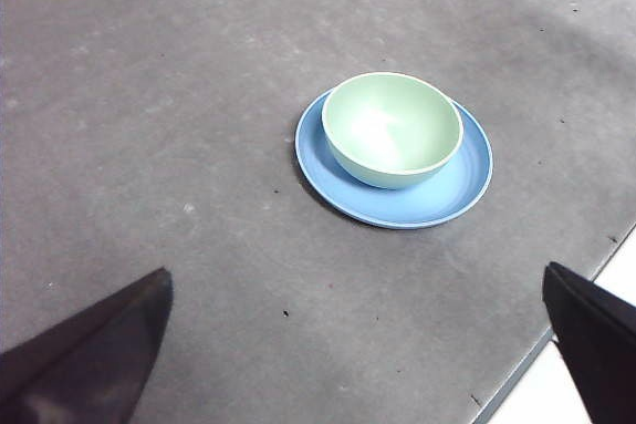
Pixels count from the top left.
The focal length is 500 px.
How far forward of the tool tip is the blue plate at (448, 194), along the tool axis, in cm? 34.6 cm
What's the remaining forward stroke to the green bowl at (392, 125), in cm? 42.4 cm
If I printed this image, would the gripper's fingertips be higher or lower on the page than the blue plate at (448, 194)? lower
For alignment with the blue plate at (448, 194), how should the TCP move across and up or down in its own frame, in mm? 86 mm to the right, then 135 mm down
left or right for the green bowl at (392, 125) right
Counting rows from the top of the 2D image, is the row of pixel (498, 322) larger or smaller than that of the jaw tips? larger
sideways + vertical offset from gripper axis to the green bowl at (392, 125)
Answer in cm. 3.4 cm to the right, then 8.7 cm down
